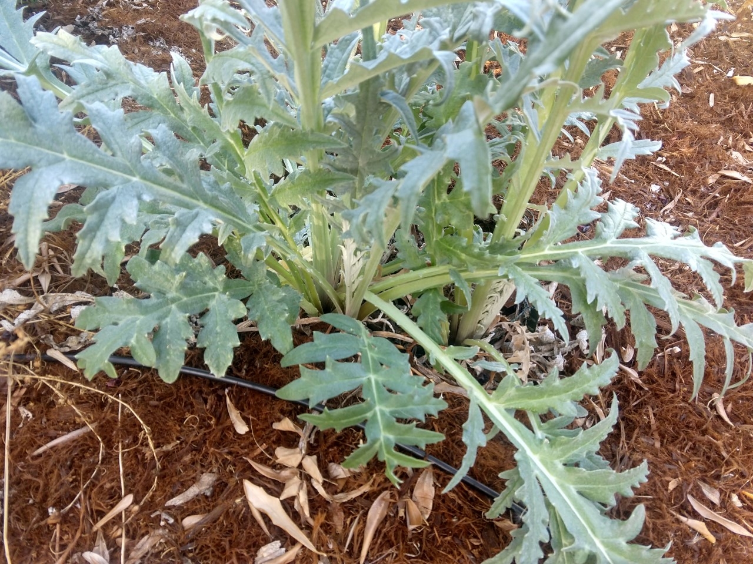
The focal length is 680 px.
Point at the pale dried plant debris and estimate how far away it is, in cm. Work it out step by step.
Pixel: (275, 513)
Edge pixels: (243, 483), (320, 553)
Apparent size = sqrt((320 - 243)^2 + (553 - 483)^2) = 104 px
Physical size: about 11.0 cm
Depth = focal length * physical size / apparent size = 680 * 11.0 / 104 = 71.9 cm
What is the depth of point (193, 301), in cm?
68.2
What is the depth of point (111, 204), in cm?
58.3
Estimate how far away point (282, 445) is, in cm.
76.3
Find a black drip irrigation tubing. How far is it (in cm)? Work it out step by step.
Pixel: (302, 403)
Edge pixels: (12, 358), (524, 508)
Apparent size = sqrt((524 - 12)^2 + (508 - 358)^2) = 534 px
Physical size: about 59.8 cm
Depth = focal length * physical size / apparent size = 680 * 59.8 / 534 = 76.1 cm
